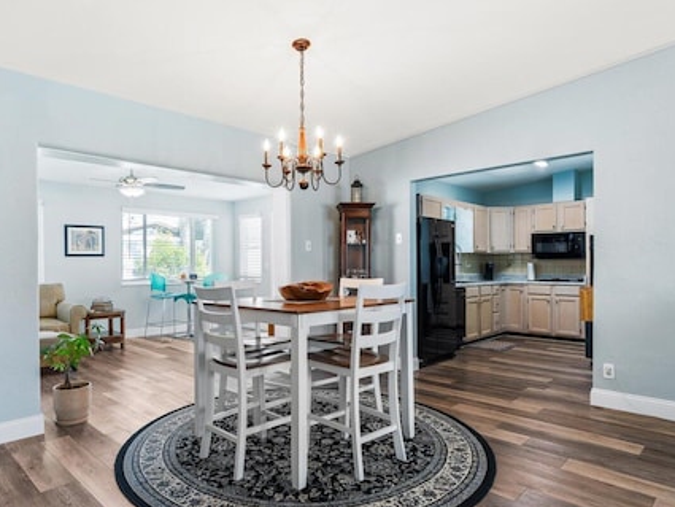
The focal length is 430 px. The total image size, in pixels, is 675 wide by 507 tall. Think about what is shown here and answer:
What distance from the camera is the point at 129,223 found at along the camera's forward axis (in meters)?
6.88

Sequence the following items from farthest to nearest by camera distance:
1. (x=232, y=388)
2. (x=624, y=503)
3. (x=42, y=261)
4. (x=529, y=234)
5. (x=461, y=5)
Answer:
(x=529, y=234), (x=42, y=261), (x=232, y=388), (x=461, y=5), (x=624, y=503)

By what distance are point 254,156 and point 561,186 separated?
4971 millimetres

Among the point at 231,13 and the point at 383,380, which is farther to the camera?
the point at 383,380

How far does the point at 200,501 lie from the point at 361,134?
378 cm

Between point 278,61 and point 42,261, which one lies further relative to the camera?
point 42,261

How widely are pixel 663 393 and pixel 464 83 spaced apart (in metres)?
2.79

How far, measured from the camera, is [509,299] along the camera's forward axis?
23.5 feet

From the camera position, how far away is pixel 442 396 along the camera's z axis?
3.78 m

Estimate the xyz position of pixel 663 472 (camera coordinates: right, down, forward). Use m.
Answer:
(1.72, 1.17, 2.46)

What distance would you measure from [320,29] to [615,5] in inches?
70.1

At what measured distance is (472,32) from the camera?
2902mm

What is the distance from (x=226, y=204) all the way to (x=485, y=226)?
465cm

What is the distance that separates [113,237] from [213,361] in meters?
5.14

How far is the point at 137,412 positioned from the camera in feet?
10.5

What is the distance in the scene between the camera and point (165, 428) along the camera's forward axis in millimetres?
2885

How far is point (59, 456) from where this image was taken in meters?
2.41

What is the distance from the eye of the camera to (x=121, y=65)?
286 centimetres

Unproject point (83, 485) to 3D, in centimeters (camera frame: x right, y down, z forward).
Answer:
(-131, 120, 210)

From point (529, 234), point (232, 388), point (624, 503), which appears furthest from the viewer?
point (529, 234)

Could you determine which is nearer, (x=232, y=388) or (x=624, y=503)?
(x=624, y=503)

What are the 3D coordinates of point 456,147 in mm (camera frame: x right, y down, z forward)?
(1187, -1079, 4567)

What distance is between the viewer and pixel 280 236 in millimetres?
4870
